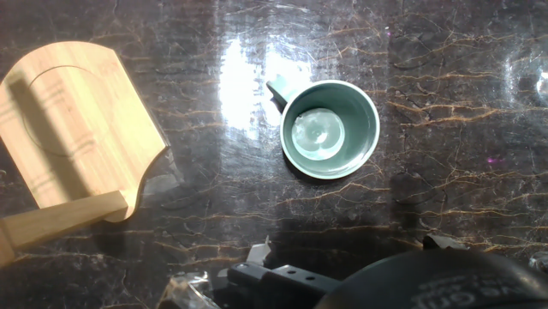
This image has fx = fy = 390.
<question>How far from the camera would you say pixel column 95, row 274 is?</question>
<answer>approx. 42.8 cm</answer>
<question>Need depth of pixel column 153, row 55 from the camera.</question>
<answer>approx. 42.1 cm</answer>
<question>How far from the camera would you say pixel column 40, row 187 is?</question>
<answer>approx. 41.8 cm</answer>
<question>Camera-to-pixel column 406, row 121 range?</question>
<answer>approx. 42.2 cm</answer>
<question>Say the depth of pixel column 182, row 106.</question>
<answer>approx. 42.3 cm</answer>
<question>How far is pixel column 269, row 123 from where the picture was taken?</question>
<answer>approx. 42.3 cm</answer>
